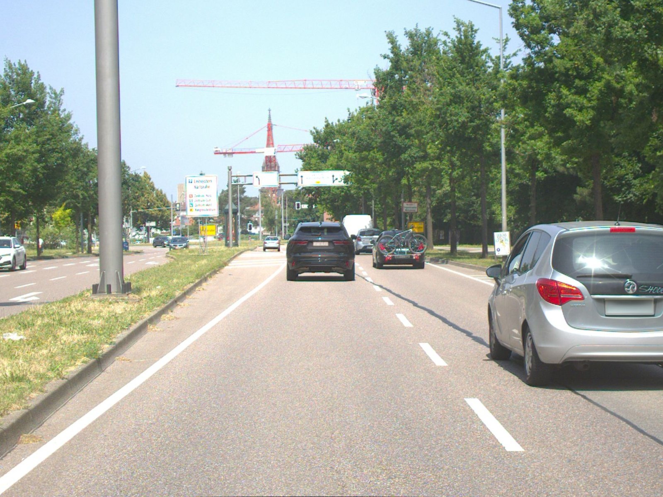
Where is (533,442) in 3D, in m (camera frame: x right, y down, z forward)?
(1.44, 1.38, 10.16)

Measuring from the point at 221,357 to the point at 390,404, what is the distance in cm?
444

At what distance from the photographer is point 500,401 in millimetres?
12581

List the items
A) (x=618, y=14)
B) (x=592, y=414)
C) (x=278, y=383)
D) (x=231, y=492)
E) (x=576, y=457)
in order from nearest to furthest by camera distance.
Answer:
(x=231, y=492) < (x=576, y=457) < (x=592, y=414) < (x=278, y=383) < (x=618, y=14)

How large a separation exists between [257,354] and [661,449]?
7591 millimetres

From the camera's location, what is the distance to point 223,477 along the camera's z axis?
8.72m

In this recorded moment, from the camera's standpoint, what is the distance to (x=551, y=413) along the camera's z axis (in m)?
11.9

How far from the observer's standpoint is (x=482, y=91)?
2198 inches

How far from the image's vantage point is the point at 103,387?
13261 millimetres

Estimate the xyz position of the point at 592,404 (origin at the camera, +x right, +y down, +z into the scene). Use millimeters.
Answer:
(2275, 1350, 12443)

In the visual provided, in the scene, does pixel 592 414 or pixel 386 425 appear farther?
pixel 592 414

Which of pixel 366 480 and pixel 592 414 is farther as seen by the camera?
pixel 592 414

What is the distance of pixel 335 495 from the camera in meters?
8.14

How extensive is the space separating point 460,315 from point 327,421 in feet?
44.0

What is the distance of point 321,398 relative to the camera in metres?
12.7

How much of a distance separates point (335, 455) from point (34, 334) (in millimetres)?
7534

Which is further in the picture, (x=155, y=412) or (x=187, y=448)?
(x=155, y=412)

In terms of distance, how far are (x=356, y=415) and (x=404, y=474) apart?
270 cm

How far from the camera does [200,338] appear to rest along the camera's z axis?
18960 millimetres

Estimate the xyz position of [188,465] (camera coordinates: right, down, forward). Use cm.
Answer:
(-91, 138, 908)

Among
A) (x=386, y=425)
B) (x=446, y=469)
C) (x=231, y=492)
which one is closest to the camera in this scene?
(x=231, y=492)

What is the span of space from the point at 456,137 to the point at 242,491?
173ft

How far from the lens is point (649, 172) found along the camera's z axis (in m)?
55.0
